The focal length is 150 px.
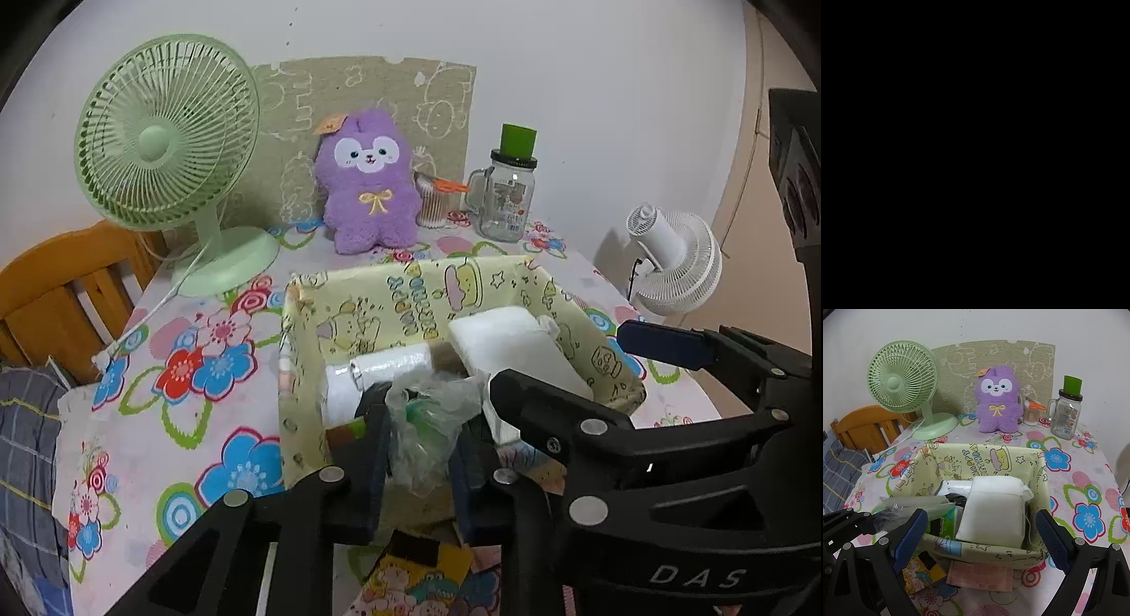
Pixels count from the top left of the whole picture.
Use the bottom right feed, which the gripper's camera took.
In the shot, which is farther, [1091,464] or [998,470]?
[1091,464]

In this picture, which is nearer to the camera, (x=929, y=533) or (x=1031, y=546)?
(x=1031, y=546)

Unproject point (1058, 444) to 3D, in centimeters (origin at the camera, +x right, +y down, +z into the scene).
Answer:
(23.3, -5.5, 36.3)

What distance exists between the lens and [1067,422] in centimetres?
33.7

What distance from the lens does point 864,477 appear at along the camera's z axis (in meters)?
0.35

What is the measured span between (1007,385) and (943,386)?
257mm

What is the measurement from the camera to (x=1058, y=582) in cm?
13.2

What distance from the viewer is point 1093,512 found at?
0.20m

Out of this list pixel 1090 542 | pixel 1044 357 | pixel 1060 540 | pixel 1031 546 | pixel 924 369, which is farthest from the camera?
pixel 1044 357

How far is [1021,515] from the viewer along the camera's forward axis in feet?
0.47

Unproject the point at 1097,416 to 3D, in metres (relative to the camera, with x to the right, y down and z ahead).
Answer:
(0.469, -0.192, 0.401)

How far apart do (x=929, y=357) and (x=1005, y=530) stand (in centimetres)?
37.1

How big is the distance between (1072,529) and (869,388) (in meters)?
0.59

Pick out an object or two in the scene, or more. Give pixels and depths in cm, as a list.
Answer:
- basket (1041, 493): 15.5 cm
- wooden chair (862, 427): 68.1 cm
- purple plush (998, 401): 38.1 cm
- cartoon card (923, 571): 15.2 cm
- white padded pack (994, 507): 14.9 cm
- green desk fan (904, 384): 29.0 cm

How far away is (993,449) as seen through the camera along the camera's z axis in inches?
8.62

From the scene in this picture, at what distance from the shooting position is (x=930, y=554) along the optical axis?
0.17 metres

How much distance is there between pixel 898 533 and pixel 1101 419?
0.68 m

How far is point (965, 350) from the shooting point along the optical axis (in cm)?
38.8
